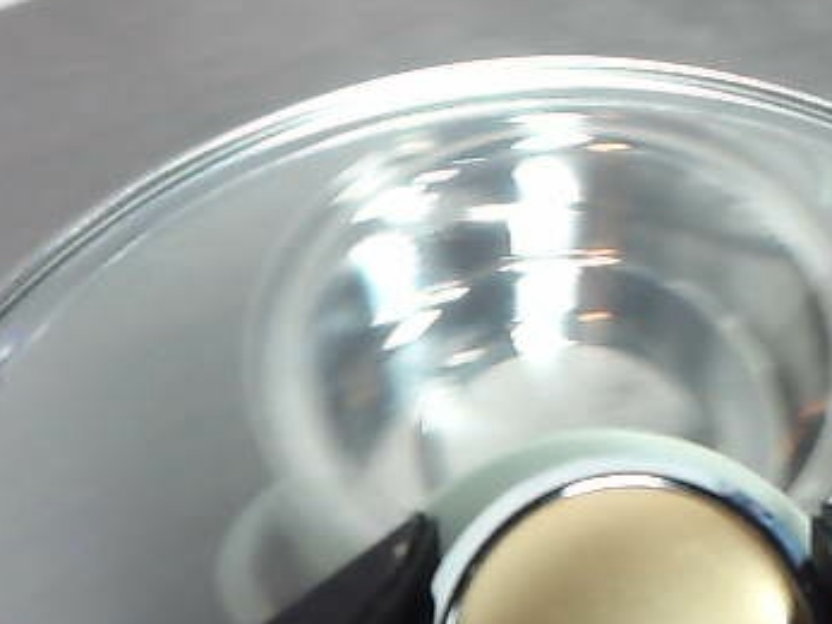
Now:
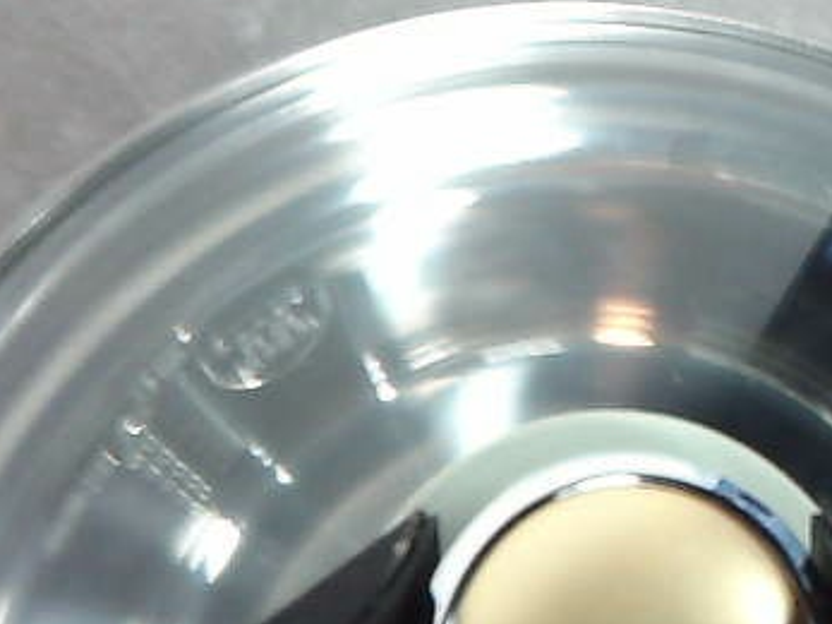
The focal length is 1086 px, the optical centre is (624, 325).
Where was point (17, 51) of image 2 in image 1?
hidden
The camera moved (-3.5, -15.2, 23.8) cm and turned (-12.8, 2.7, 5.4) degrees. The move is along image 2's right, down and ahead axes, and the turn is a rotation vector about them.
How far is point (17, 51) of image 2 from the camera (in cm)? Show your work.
In image 1: hidden, so can't triangulate
Depth ≈ 36.3 cm
